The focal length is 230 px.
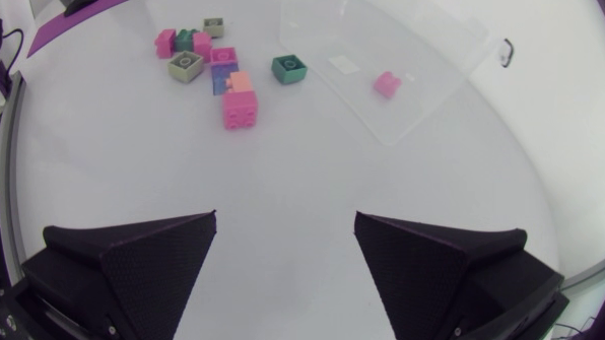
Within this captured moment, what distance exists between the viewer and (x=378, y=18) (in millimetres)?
307

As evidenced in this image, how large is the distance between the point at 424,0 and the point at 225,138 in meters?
0.332

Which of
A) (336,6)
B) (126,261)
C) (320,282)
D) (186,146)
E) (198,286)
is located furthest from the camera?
(336,6)

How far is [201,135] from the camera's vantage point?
0.206m

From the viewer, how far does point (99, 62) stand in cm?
21.6

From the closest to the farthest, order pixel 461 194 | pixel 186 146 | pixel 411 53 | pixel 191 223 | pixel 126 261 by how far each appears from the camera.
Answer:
pixel 126 261 < pixel 191 223 < pixel 186 146 < pixel 461 194 < pixel 411 53

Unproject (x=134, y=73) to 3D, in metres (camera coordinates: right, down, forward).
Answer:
(-0.216, -0.123, 0.221)

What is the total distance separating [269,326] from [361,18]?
0.440 meters

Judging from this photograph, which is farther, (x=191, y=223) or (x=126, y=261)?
(x=191, y=223)

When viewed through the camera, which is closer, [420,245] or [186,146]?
[420,245]

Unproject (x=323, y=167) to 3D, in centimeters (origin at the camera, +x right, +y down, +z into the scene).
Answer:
(2.0, -0.2, 22.3)

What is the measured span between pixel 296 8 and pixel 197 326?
401mm

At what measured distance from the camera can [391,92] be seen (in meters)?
0.304

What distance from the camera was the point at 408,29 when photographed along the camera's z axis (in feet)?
0.917

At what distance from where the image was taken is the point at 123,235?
0.044 m

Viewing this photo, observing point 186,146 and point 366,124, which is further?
point 366,124

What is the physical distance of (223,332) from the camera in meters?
0.134

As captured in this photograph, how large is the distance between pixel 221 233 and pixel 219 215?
1.5cm

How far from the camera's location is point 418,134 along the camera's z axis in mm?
290

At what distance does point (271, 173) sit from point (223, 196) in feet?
0.157

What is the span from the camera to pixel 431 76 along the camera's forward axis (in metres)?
0.291

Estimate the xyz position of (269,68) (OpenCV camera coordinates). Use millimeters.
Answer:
(-42, -131, 276)

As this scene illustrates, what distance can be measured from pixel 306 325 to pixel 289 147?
0.162 meters
